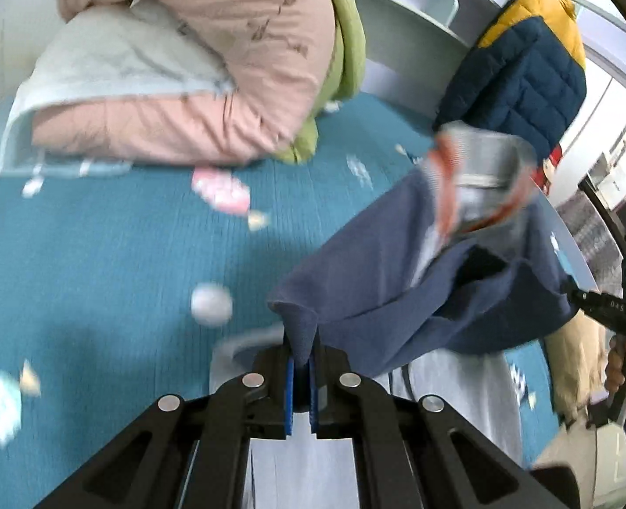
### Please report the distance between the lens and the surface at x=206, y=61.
Roughly 10.7 in from the viewpoint.

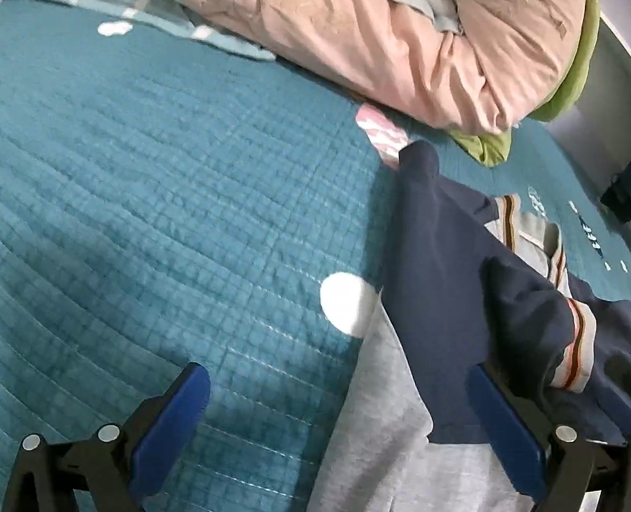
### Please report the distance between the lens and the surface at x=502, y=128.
Roughly 10.0 in from the viewpoint.

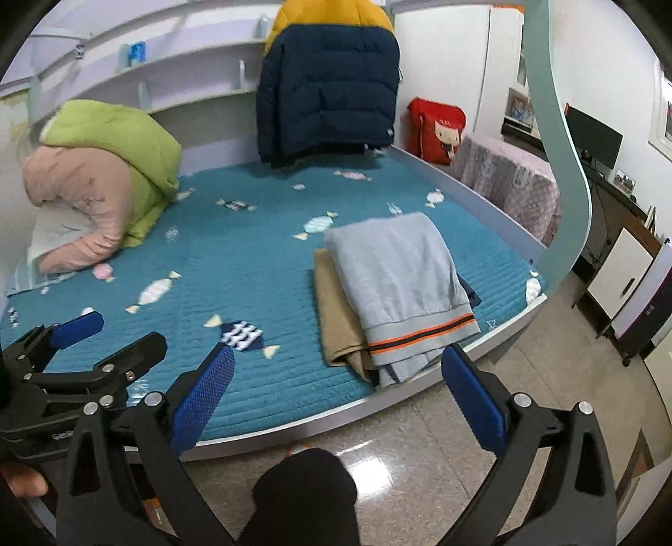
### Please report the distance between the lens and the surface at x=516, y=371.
Roughly 33.6 in from the viewpoint.

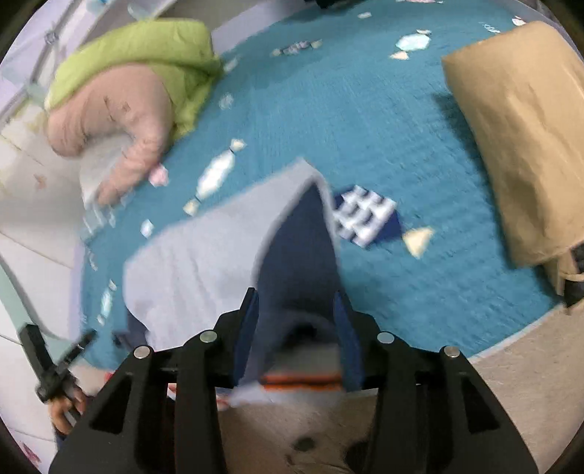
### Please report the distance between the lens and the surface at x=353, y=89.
Roughly 12.0 in from the viewpoint.

